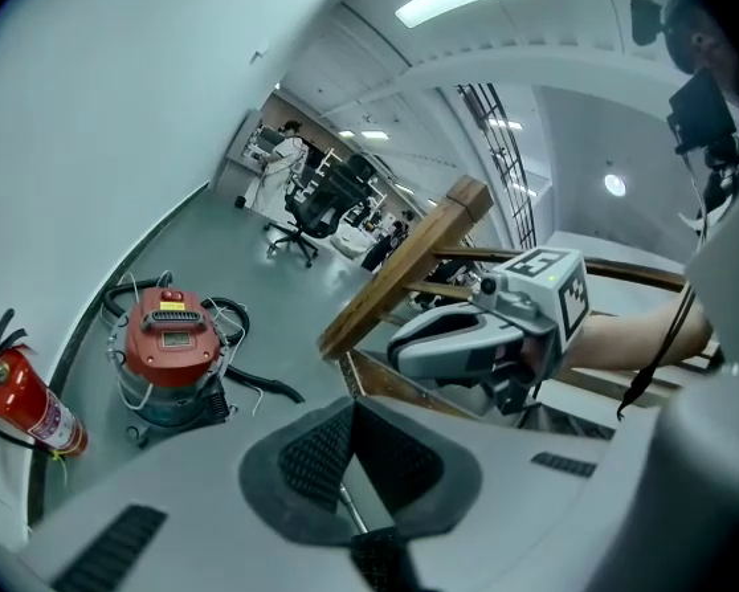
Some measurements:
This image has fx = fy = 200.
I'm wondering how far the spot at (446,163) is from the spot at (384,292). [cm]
~388.1 centimeters
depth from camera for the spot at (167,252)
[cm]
~85.1 centimeters
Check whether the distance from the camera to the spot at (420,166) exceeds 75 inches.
Yes
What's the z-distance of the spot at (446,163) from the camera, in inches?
~136.7 inches
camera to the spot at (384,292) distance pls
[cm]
~101.7 centimeters
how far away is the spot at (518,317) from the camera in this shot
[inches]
~5.9 inches
